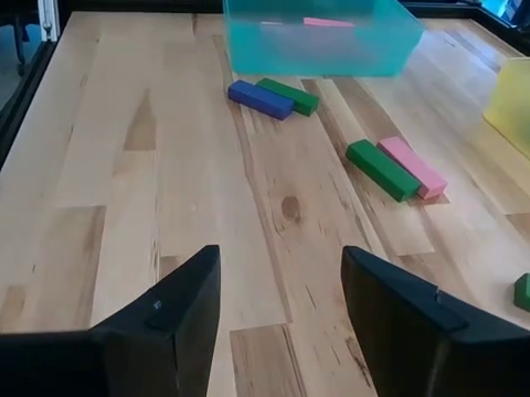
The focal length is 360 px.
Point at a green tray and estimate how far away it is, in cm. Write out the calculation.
Location: (321, 50)
Opposite edges: (226, 38), (420, 38)
Span in pixels = 420 - 226 = 194 px
True span ≈ 24.5 cm
Distance = focal length · true span / span in pixels = 360 · 24.5 / 194 = 45.5 cm
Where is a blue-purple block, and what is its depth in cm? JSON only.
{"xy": [258, 98], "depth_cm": 40.1}
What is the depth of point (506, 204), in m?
0.339
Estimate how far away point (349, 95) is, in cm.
45.4
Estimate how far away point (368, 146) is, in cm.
36.0
